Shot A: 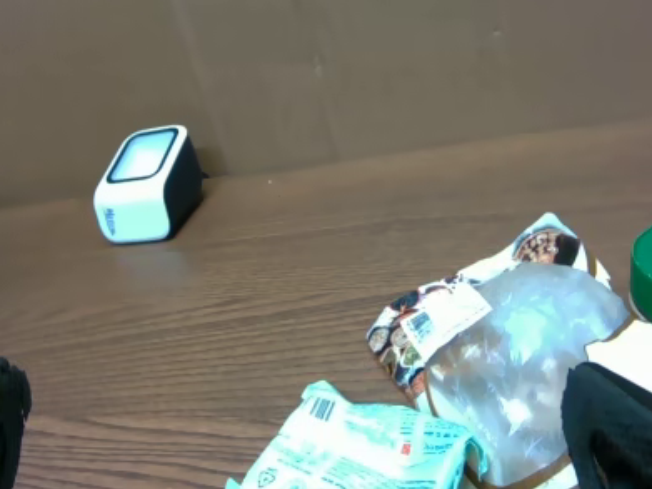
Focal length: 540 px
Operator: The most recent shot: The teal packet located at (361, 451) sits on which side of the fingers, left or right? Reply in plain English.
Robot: Relative to my fingers, the teal packet located at (361, 451) is on my right.
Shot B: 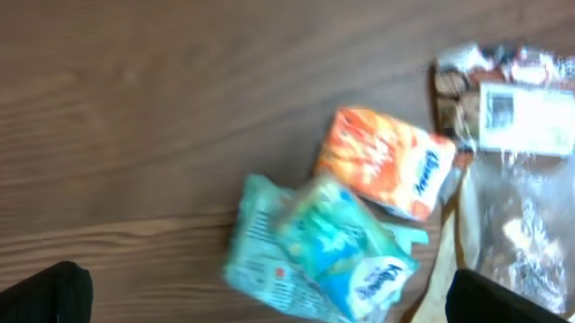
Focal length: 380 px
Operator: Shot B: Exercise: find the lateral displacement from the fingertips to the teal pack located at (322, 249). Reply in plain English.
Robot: In the left-right direction, the teal pack located at (322, 249) is displaced from the claw by 1.3 inches right.
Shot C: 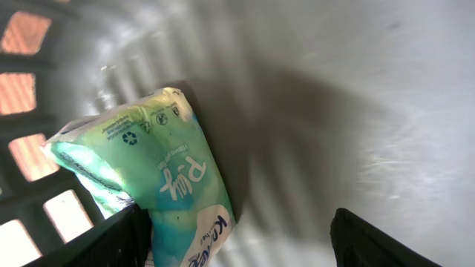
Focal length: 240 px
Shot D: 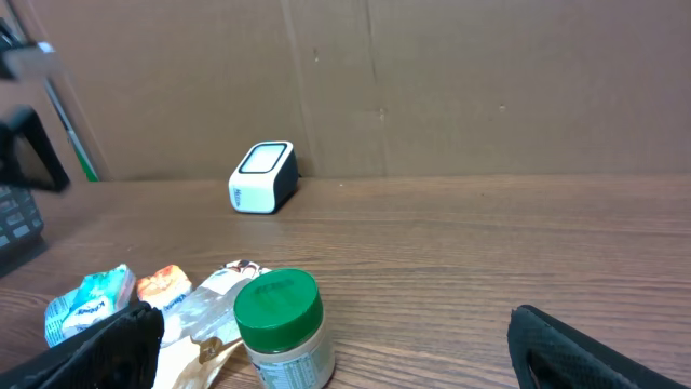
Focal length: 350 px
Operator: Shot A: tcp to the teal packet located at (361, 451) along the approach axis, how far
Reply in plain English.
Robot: Along the tool axis, the teal packet located at (361, 451) sits beyond the tool tip by 4.6 inches.
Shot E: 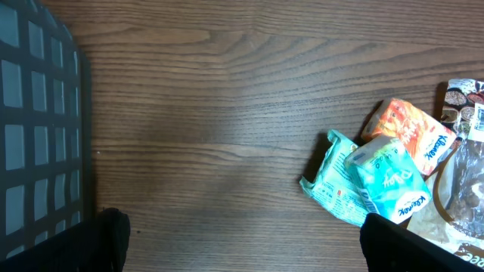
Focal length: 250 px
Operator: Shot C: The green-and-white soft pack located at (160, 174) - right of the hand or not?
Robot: nope
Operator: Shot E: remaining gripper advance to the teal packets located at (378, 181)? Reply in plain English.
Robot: Ignoring sideways offset, the teal packets located at (378, 181) are ahead of the fingertips along the gripper's axis by 4.3 inches.
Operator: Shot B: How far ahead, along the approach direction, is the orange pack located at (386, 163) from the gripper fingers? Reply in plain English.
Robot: Only counting the approach direction, the orange pack located at (386, 163) is forward of the fingertip plane by 5.4 inches.
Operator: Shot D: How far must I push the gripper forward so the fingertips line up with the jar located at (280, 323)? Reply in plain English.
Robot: The gripper's remaining advance to be level with the jar located at (280, 323) is 4.3 inches.
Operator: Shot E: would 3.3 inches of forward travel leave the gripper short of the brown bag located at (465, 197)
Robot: yep
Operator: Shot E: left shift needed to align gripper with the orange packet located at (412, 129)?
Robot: nope
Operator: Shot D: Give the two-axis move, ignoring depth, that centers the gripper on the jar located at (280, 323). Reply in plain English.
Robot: In the plane perpendicular to the gripper's axis, the tool must move to align with the jar located at (280, 323) by 1.7 inches left and 4.4 inches down.
